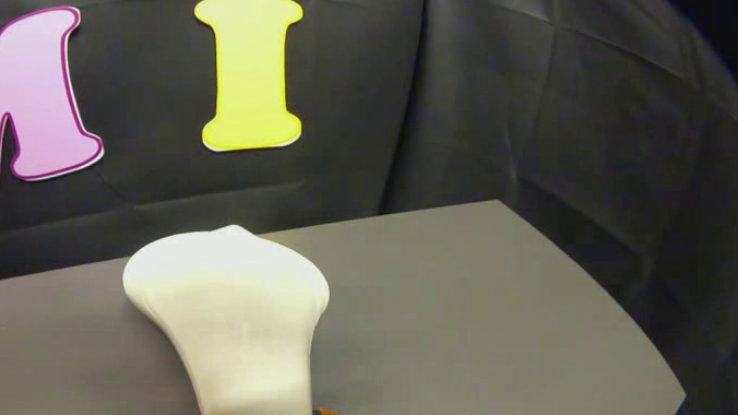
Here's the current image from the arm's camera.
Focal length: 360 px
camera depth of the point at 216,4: 43.9 centimeters
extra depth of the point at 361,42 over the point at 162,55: 14.4 centimeters
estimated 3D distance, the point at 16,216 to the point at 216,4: 53.5 centimeters
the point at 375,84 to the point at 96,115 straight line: 48.7 centimeters
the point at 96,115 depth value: 43.0 centimeters
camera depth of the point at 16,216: 39.5 centimeters
